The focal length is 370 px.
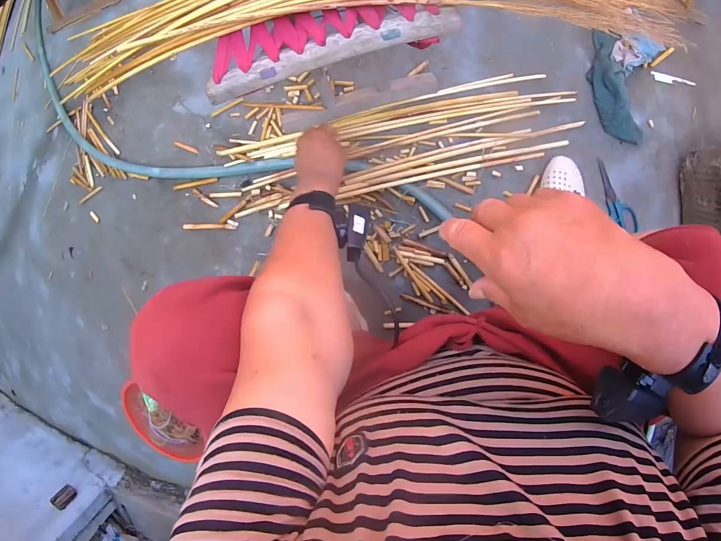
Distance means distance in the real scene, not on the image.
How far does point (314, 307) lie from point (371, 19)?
28.8 centimetres

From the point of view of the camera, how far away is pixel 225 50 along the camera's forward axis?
1.112 feet

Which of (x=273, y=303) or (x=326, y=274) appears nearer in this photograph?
(x=273, y=303)

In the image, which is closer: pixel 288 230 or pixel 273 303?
pixel 273 303

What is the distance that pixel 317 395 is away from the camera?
0.804 feet

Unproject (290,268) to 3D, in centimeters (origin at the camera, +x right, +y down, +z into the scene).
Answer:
(-6.3, -0.1, 32.9)

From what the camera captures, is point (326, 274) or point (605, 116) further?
point (605, 116)

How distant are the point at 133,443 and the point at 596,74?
1618 mm

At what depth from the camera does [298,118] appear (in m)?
0.614

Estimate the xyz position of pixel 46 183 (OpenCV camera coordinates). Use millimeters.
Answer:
(-903, -237, 733)

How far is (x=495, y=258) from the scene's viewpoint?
0.630 ft

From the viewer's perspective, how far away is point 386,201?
64.6 cm

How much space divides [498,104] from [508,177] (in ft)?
0.444

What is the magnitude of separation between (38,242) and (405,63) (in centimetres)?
111.9

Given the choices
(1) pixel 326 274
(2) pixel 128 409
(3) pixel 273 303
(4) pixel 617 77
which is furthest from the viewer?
(2) pixel 128 409

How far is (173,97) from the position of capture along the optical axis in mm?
635

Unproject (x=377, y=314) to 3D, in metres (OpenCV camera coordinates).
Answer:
(0.033, 0.086, 0.703)

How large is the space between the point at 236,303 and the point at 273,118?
433 mm

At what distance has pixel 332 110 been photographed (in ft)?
1.916

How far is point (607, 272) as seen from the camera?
0.151 meters

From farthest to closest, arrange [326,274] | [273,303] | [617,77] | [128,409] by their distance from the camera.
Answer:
1. [128,409]
2. [617,77]
3. [326,274]
4. [273,303]

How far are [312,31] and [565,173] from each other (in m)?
0.493

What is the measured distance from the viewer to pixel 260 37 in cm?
33.4
